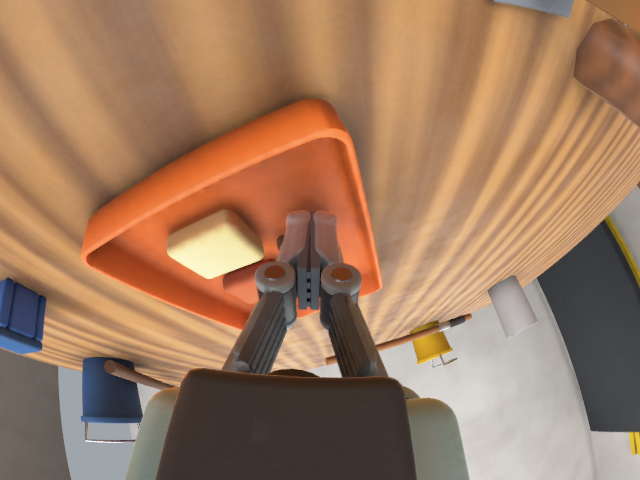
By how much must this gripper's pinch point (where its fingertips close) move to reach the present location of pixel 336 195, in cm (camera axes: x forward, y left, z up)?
(1.1, -1.3, 2.6)

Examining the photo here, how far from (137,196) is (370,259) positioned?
16.9 cm

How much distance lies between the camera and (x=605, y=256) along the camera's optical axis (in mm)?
1199

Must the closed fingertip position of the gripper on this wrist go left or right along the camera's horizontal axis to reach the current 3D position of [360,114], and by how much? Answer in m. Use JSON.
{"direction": "right", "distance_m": 0.021}

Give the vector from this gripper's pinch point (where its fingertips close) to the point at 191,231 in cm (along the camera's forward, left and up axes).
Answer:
(-1.0, 5.7, 0.7)

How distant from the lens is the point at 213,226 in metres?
0.124

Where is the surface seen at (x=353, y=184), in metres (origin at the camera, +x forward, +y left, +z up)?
(0.117, -0.014, 0.023)

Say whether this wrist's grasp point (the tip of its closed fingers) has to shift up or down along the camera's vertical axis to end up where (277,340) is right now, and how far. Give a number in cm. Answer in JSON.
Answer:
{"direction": "down", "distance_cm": 3.2}

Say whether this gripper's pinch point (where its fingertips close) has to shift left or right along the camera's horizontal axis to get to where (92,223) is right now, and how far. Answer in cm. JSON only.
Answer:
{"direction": "left", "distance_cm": 10.0}

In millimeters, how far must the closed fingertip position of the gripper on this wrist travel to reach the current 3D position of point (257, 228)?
36

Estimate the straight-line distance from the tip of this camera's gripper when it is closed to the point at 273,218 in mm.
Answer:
29

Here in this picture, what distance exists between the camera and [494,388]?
1.918m

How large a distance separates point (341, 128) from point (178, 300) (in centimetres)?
14.5

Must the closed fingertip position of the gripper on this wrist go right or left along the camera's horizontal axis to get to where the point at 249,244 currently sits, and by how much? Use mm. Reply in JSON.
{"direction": "left", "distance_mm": 31}

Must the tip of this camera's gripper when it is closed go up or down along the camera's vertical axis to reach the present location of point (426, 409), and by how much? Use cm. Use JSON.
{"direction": "down", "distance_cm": 3.2}

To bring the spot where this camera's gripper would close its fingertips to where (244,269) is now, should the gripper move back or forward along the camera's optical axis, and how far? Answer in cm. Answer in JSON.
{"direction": "forward", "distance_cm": 4.4}

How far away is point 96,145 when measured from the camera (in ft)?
0.268

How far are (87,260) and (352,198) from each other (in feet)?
0.449

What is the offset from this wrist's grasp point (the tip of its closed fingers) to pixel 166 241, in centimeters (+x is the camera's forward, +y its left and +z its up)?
(0.3, 8.0, 0.2)

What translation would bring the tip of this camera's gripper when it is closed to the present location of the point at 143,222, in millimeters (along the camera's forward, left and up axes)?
(-15, 83, 12)
